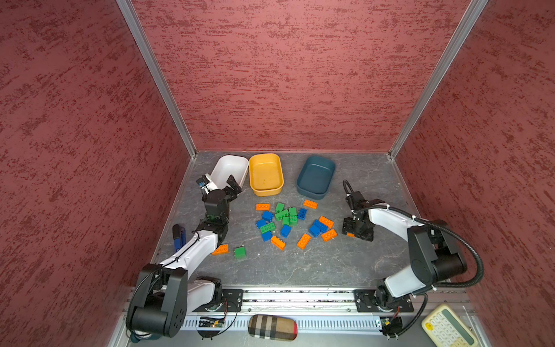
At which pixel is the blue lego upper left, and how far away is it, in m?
(267, 215), 0.959 m
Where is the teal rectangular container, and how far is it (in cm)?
(314, 179), 113.5 cm
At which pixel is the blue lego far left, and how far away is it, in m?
(260, 223), 0.940 m
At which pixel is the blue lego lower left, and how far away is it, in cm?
(266, 237), 90.9 cm
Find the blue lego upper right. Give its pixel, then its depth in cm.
(303, 212), 97.2 cm
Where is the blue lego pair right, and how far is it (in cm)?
(317, 228), 91.3 cm
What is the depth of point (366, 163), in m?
1.190
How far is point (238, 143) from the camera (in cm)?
122.7
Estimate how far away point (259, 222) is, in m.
0.946
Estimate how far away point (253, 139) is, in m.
1.204
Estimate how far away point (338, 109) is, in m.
1.047
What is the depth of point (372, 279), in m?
0.808
